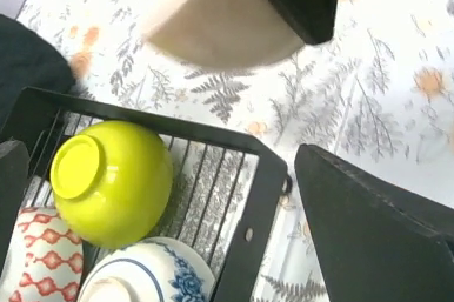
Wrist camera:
Measure the sideways offset of the rack located at (x=233, y=181) from the jaws.
Right 56 mm.
How far does the camera sit from the rack located at (x=233, y=181)?
375 mm.
Sideways, where's the leaf-patterned bowl located at (x=144, y=296) compared to the fingertips?
Left 12 mm.
What is the distance between the camera and the leaf-patterned bowl located at (x=144, y=296)?
297 mm.
